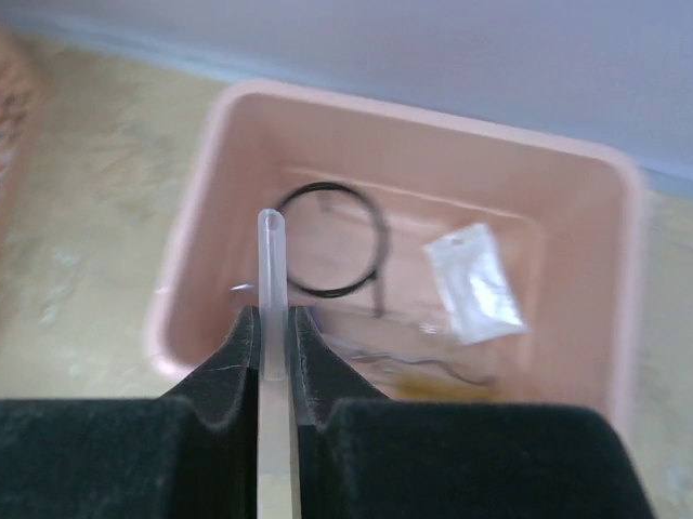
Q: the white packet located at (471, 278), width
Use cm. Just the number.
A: 5.7
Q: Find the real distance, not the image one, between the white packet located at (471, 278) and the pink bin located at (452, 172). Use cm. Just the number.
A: 10.4
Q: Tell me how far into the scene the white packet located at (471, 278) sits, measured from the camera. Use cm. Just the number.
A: 41.6
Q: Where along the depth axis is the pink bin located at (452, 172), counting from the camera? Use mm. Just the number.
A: 366
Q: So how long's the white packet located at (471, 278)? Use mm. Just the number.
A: 100
